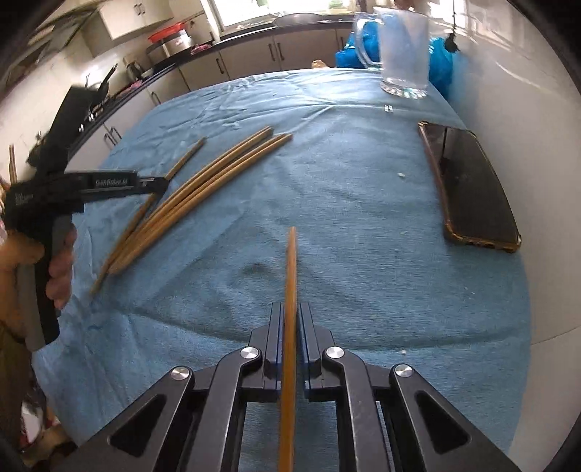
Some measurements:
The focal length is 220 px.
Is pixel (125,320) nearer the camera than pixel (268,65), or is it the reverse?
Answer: pixel (125,320)
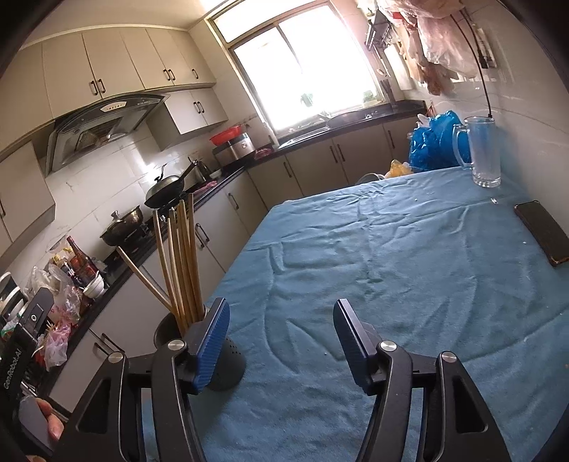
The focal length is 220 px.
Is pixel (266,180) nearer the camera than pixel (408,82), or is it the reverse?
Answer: pixel (408,82)
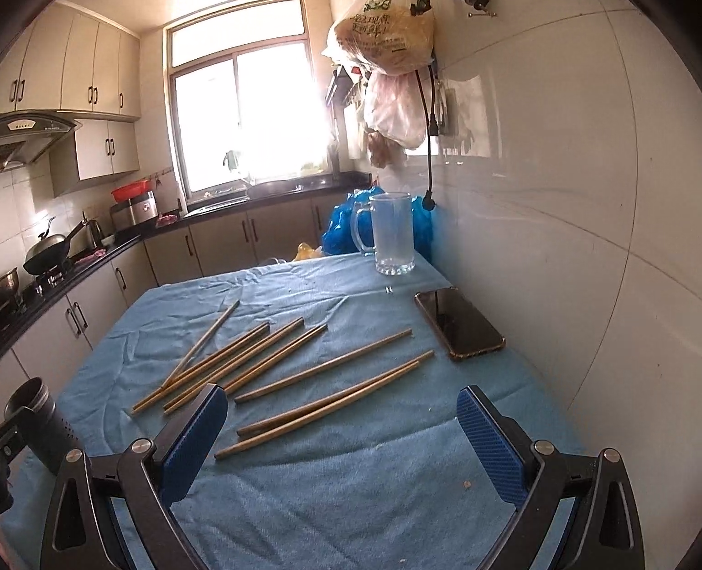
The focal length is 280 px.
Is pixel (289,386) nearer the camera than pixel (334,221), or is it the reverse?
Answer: pixel (289,386)
